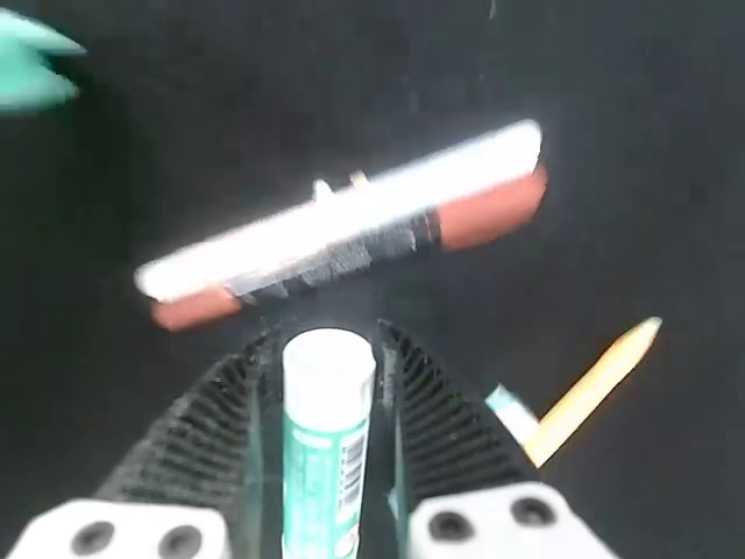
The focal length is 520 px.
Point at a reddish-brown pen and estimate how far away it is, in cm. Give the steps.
Pixel: (469, 221)
Endpoints: (168, 328), (542, 193)
Apparent size = √((542 - 168)² + (328 - 193)²) = 398 px
Physical size ≈ 14.0 cm
Depth = focal length · physical size / apparent size = 520 · 14.0 / 398 = 18.3 cm
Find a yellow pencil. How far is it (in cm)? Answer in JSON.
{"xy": [562, 419], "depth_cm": 20.1}
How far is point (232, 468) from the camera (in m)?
0.089
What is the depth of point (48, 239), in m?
0.174
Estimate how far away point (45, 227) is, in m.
0.173
